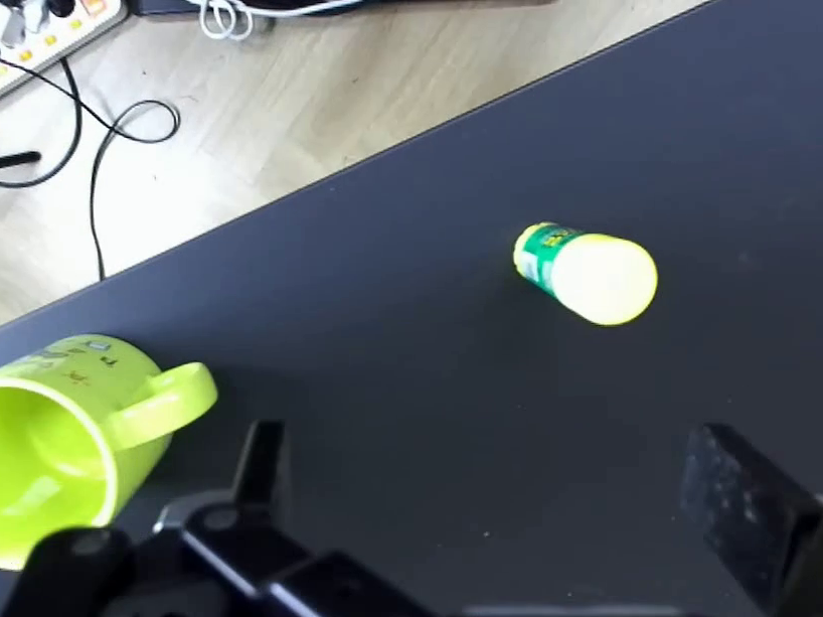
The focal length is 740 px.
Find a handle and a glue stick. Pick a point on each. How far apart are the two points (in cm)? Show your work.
Handle: pixel (181, 389), depth ≈ 32.3 cm
Glue stick: pixel (593, 268), depth ≈ 25.8 cm
Gap across the image ≈ 16.5 cm
Depth gap = 32.3 - 25.8 = 6.5 cm
Distance = sqrt(gap across the image^2 + depth gap^2) = sqrt(16.5^2 + 6.5^2) = 17.7 cm
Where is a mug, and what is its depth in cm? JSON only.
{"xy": [38, 444], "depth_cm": 37.7}
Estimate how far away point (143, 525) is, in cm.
41.7
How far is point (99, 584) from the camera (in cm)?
9.8
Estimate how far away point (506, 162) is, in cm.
36.0
